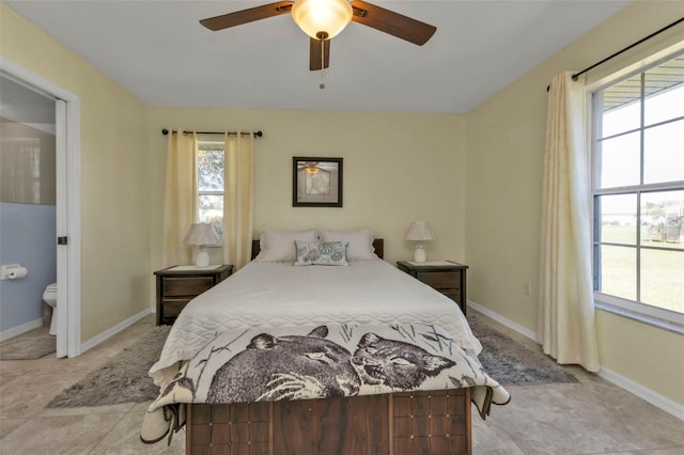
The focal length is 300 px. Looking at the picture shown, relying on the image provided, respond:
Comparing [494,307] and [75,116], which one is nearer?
[75,116]

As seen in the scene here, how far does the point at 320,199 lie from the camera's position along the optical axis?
150 inches

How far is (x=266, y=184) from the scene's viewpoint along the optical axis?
3766mm

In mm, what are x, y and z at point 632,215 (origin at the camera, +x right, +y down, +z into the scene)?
(1985, -84, 2064)

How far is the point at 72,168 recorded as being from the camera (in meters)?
2.51

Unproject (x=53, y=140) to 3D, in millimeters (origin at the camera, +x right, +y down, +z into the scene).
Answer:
(-3365, -1018, 3525)

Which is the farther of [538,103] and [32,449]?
[538,103]

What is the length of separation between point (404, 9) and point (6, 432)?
334 cm

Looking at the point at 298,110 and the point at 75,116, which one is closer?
the point at 75,116

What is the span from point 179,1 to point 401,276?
247cm

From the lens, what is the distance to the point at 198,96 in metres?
3.36

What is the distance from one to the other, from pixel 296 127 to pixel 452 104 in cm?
191

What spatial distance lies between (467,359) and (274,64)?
2.70 metres

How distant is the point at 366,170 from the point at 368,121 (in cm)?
63

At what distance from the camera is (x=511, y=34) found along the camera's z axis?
227cm

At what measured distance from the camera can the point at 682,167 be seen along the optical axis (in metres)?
1.76

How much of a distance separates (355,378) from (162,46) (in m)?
2.81

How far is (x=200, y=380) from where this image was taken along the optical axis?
1.17 meters

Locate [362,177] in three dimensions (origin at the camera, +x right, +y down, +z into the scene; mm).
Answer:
(267, -638, 3873)

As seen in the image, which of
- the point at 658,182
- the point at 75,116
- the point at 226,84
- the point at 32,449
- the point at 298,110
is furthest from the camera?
the point at 298,110

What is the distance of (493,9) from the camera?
1979 millimetres

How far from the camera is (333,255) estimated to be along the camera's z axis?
3117 millimetres

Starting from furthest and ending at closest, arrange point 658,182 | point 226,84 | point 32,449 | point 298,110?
1. point 298,110
2. point 226,84
3. point 658,182
4. point 32,449
